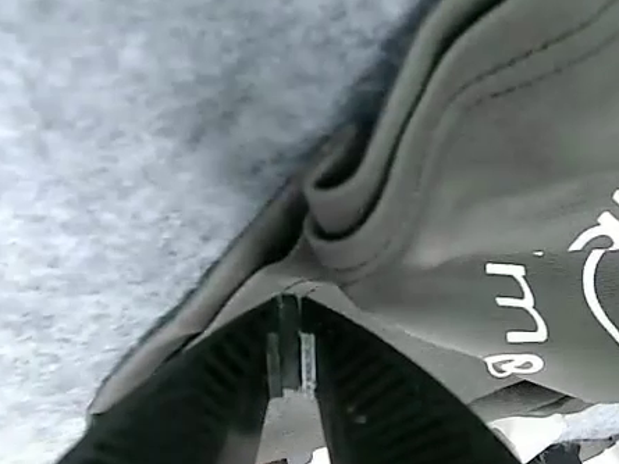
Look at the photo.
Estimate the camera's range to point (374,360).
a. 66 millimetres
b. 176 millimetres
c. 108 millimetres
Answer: c
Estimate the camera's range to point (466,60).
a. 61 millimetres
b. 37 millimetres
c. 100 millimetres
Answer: c
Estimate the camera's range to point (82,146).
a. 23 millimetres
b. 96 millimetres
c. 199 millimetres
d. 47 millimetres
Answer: b
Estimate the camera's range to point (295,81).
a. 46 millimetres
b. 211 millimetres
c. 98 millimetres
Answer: c
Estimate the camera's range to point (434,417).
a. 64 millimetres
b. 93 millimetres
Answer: b
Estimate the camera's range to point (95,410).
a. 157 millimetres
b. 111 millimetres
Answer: a
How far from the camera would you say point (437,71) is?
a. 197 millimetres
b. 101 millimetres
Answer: b
